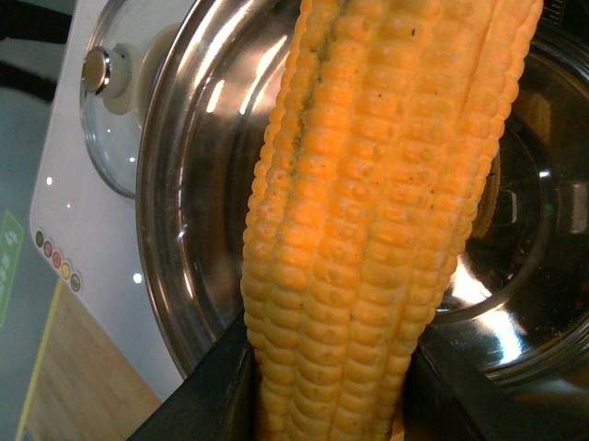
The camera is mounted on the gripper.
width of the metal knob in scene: 4.5 cm
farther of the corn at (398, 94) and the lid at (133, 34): the lid
